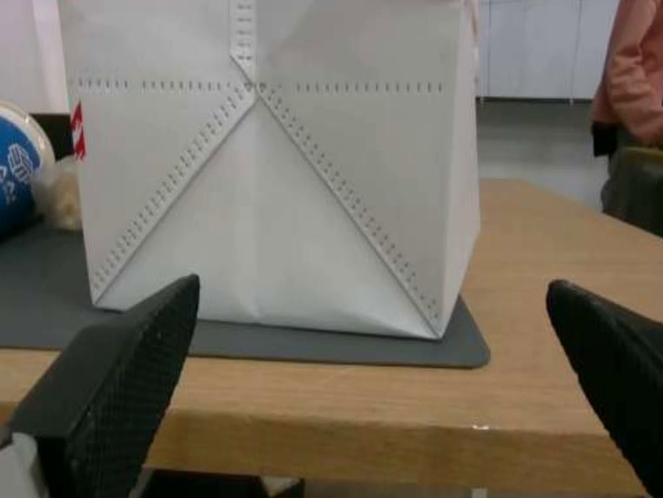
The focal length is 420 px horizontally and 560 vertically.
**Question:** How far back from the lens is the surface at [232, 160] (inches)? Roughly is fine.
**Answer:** Approx. 9 inches

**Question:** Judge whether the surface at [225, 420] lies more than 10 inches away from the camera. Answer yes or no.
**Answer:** No

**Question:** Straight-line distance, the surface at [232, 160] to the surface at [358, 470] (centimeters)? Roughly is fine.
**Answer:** Approx. 13 centimeters

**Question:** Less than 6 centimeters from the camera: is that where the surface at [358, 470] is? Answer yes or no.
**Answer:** No

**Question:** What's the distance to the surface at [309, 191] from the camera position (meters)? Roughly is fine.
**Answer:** Approx. 0.21 meters

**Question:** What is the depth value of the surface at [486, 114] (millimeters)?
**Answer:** Approx. 2765 millimeters

